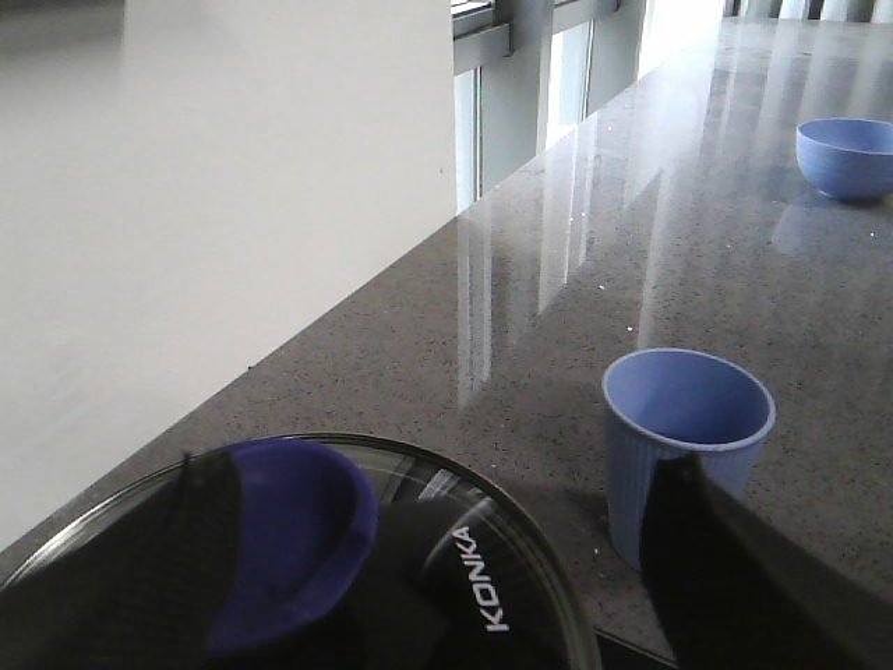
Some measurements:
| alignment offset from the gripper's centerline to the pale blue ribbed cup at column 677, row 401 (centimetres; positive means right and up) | 13.2, -11.2 |
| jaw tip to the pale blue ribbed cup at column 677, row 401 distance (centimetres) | 29.9 |
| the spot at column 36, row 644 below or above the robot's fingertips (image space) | below |
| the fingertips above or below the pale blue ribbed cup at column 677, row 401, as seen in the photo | below |
